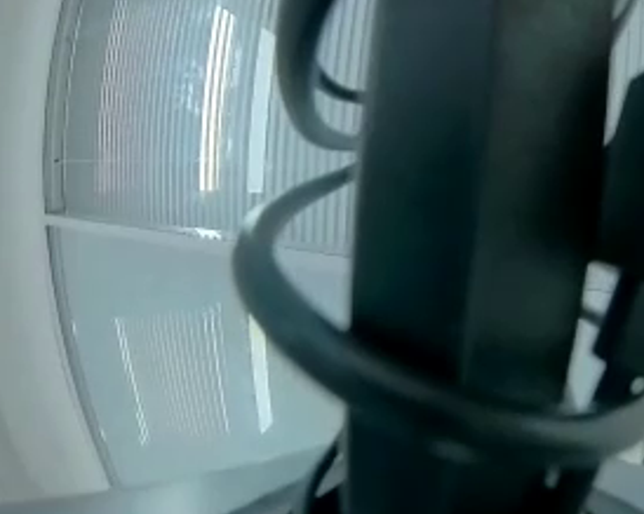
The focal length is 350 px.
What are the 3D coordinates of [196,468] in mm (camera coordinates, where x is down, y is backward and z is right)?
(587, -971, -388)

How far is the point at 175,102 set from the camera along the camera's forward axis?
2.433 ft

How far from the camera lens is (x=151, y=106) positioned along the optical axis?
776 millimetres

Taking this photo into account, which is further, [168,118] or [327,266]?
[168,118]

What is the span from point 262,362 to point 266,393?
0.242ft

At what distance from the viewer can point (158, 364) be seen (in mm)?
929

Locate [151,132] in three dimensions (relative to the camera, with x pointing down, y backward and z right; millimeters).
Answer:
(-266, -788, -388)

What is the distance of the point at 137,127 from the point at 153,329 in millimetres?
471

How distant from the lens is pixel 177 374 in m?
0.902

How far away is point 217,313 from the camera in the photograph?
31.15 inches

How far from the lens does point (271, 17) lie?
1.985 feet

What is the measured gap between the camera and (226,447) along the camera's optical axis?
88.2cm

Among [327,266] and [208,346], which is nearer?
[327,266]

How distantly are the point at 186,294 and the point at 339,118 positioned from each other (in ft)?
1.674

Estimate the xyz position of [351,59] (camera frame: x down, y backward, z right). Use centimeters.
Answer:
(-32.5, -55.1, 3.2)

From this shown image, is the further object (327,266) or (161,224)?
(161,224)

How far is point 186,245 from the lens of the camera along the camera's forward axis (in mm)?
777

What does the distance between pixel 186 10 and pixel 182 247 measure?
1.625 feet

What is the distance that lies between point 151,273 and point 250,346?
0.304 m

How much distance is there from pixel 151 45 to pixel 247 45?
285 millimetres

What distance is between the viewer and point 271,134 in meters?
0.647
